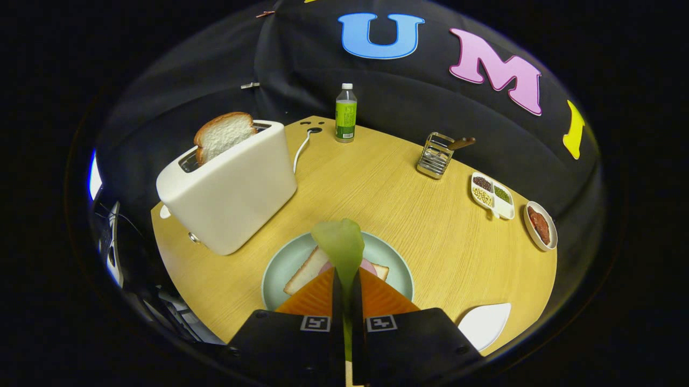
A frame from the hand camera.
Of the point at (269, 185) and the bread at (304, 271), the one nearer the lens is the bread at (304, 271).
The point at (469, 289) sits 20.8 centimeters from the camera.
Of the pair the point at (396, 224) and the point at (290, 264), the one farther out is the point at (396, 224).
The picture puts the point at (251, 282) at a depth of 21.1 centimeters.
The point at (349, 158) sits 46.7 centimeters from the camera.
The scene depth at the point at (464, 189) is 40.5 centimeters.
